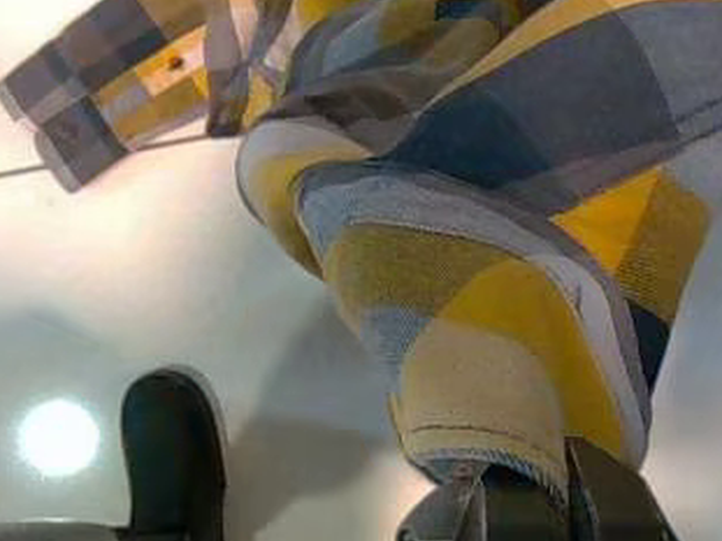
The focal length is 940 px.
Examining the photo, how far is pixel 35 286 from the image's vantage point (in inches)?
27.50

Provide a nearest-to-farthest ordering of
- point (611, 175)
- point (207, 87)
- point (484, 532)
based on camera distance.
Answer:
point (484, 532) < point (611, 175) < point (207, 87)

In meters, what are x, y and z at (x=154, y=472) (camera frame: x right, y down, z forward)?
(-0.144, 0.142, 0.666)

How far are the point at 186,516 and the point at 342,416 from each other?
0.420 ft

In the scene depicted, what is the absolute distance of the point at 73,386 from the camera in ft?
2.302

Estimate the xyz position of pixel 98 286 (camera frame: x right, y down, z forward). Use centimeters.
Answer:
(-18.5, 1.3, 69.1)

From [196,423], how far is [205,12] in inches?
10.96

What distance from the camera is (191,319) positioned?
0.682 meters

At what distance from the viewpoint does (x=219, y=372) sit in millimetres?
682

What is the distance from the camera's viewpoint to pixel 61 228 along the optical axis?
0.691 m

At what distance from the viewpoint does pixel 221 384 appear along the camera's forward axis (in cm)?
68.3

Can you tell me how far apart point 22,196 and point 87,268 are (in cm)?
6.6

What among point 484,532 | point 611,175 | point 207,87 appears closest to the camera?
point 484,532

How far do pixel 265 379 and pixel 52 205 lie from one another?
192 millimetres

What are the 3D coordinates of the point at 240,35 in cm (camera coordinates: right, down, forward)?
(-7.5, -14.9, 62.2)

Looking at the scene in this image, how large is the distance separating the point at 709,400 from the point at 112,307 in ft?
1.418

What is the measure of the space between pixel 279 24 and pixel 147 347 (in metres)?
0.251

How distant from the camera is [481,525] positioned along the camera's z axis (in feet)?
0.281

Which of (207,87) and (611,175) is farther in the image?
(207,87)

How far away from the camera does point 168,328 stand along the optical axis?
0.685 meters

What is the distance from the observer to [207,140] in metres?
0.665
